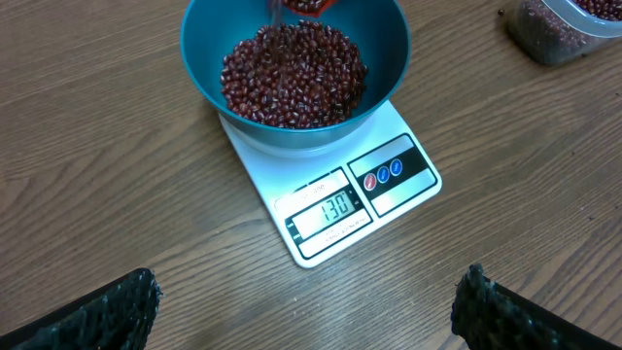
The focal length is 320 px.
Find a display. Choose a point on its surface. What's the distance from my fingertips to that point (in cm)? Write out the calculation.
Where the fingertips would meet: pixel (309, 288), depth ~ 9.5 cm
Display: pixel (335, 207), depth ~ 26.9 cm
Ahead = object depth - fingertip depth = 26.9 - 9.5 = 17.4 cm
Right of the fingertips ~ 2.1 cm
Down from the fingertips ~ -0.7 cm
Straight-line distance = sqrt(ahead**2 + right**2 + down**2) = sqrt(17.4**2 + 2.1**2 + (-0.7)**2) = 17.5 cm
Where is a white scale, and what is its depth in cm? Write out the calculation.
Position in the image: (337, 188)
Edges: (261, 195), (401, 118)
Apparent size = sqrt((401 - 261)**2 + (195 - 118)**2) = 160 px
Real size ~ 14.9 cm
Depth = focal length * real size / apparent size = 320 * 14.9 / 160 = 29.8 cm
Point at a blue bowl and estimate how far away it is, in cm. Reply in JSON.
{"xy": [224, 22], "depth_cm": 26.6}
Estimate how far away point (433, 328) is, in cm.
25.6
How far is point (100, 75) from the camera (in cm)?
32.5
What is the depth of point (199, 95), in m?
0.322
